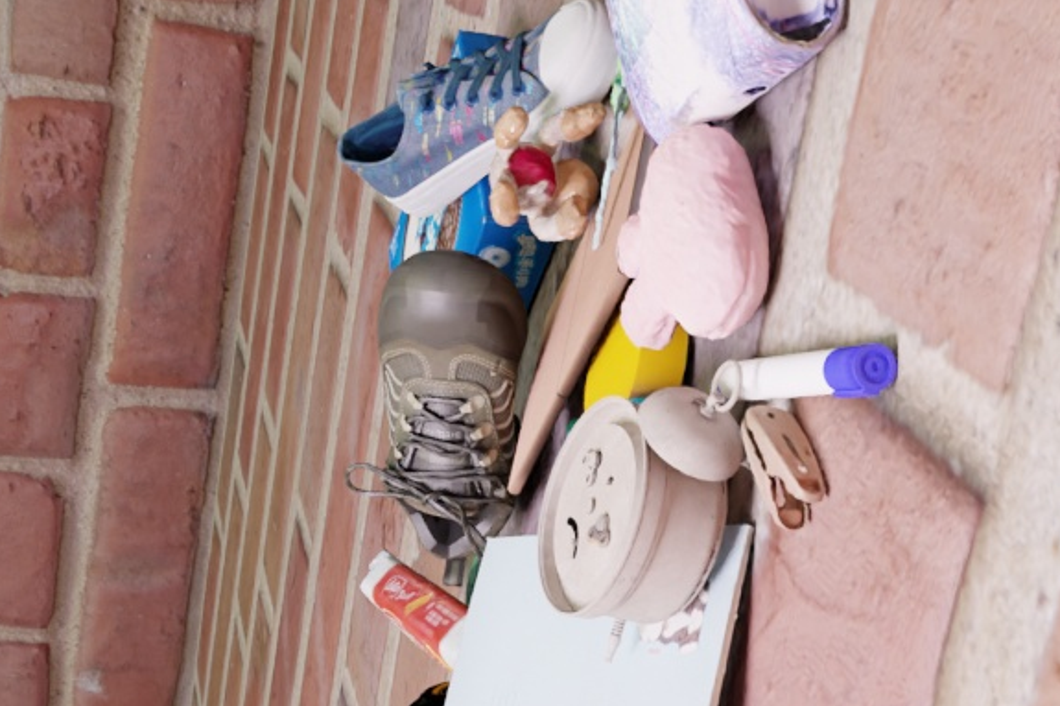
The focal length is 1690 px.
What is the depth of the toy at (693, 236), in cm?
80.2
